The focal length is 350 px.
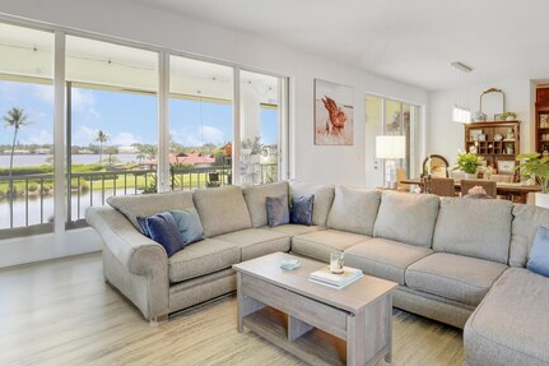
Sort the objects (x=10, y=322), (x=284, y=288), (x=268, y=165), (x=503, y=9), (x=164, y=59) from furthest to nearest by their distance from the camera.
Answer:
(x=268, y=165), (x=164, y=59), (x=503, y=9), (x=10, y=322), (x=284, y=288)

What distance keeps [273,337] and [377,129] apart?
20.4 ft

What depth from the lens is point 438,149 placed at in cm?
891

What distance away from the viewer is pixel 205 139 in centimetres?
494

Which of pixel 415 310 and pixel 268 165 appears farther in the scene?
pixel 268 165

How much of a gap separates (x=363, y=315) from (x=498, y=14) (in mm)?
3899

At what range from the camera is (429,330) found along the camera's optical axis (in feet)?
8.21

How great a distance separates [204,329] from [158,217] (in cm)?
96

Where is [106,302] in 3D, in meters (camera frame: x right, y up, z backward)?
(-1.34, -0.95, -3.09)

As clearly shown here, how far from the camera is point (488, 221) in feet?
8.89

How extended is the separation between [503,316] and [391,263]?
3.31ft

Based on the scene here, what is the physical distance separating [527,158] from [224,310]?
3.68 m

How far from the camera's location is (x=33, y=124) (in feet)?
12.8

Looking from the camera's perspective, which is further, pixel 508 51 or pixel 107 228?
pixel 508 51

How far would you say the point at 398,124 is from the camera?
824 centimetres

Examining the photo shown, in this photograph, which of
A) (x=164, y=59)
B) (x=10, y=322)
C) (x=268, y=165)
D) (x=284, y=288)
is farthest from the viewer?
(x=268, y=165)

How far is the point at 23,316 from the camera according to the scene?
2.85m

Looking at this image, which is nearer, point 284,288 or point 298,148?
point 284,288

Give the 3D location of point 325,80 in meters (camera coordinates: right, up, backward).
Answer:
(0.94, 1.86, -6.19)

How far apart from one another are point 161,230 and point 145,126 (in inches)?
78.9

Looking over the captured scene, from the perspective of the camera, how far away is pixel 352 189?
386cm

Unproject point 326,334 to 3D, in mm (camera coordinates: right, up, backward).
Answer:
(344, -952, -2328)

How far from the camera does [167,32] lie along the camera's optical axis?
14.1 feet
